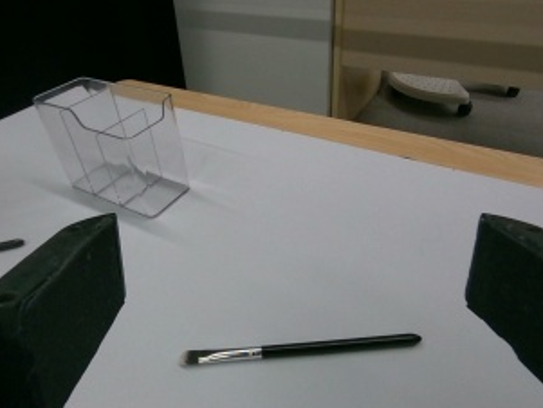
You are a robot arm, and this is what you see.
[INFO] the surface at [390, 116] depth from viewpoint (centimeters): 182.5
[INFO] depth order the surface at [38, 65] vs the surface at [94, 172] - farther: surface at [38, 65]
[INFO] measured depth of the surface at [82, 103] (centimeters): 37.6
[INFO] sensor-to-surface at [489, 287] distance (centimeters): 8.9
